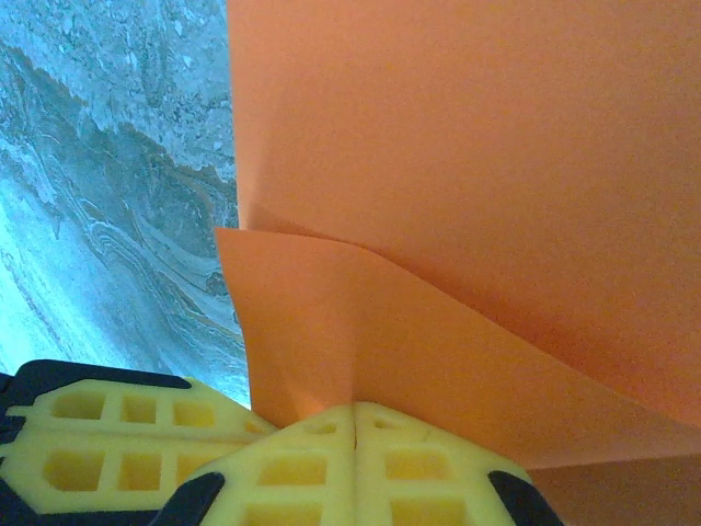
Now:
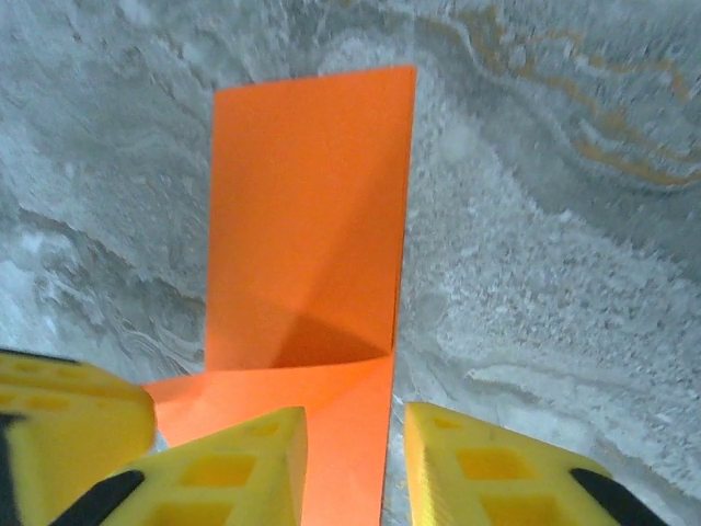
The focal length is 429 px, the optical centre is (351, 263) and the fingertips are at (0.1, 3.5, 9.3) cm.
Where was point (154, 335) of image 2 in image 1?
[135, 235]
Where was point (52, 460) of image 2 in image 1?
out of view
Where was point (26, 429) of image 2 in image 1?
out of view
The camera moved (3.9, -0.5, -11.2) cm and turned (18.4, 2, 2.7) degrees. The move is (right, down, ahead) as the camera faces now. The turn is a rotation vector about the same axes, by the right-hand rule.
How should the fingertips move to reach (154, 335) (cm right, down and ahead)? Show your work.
Match in image 1: (135, 235)
Lens distortion: small
Without the rotation = (135, 235) rotated by (-18.4, -2, -2.7) degrees = (110, 387)
Shift in y = 387 - 335 = 52 px
Pixels from centre = 387 - 263 = 124 px
Depth = (focal length * move down - pixels from centre * move ahead) / shift = (429 * (-0.5) - 124 * (-11.2)) / 52 = (-214.5 - (-1388.8)) / 52 = 1174.3 / 52 = 22.6 cm
Right of the camera = (x - centre x) * depth / focal length = (154 - 351) * 22.6 / 429 = -10.4 cm
Down from the camera = (y - centre y) * depth / focal length = (335 - 263) * 22.6 / 429 = 3.8 cm
Offset = (right, down, depth) - fingertips = (-10.4, 3.8, 22.6) - (0.1, 3.5, 9.3) = (-10.5, 0.3, 13.3) cm
If I closed now, would that point be between the fingertips? no
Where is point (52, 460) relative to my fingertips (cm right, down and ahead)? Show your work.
Match in image 1: out of view, so can't triangulate
Estimated depth: about 10.7 cm
Right of the camera: about -7.6 cm
Down from the camera: about 5.0 cm
Offset = (right, down, depth) - fingertips = (-7.6, 5.0, 10.7) - (0.1, 3.5, 9.3) = (-7.7, 1.5, 1.4) cm
If I closed now, would that point be between the fingertips? no
